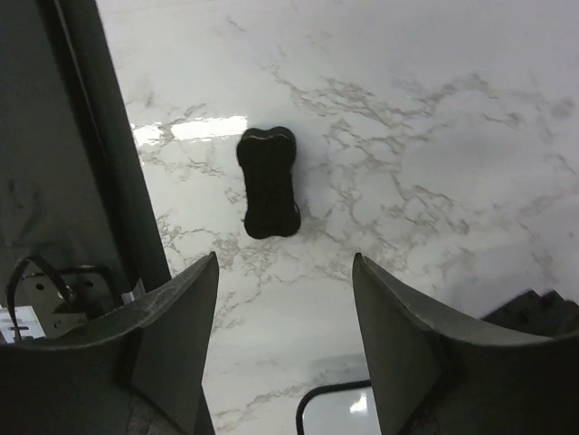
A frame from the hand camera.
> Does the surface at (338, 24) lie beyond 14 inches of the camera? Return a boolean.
false
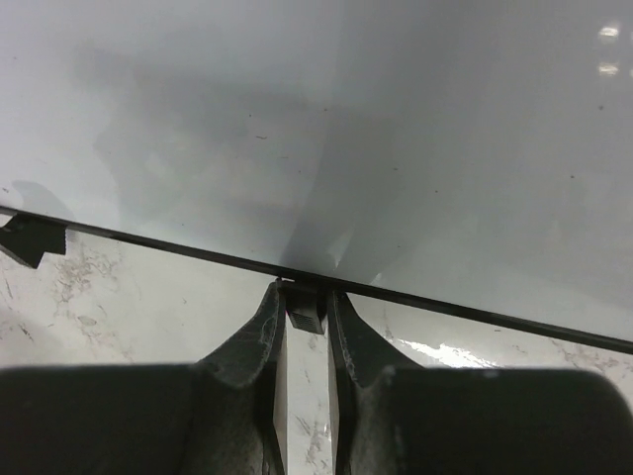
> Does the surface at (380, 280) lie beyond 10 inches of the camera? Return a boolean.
false
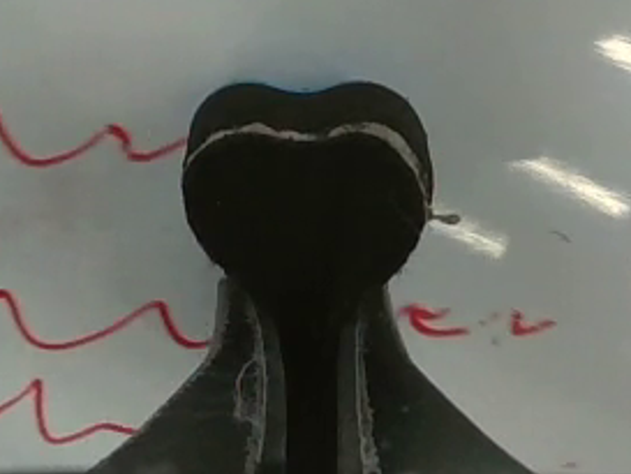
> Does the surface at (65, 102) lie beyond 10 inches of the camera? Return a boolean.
false
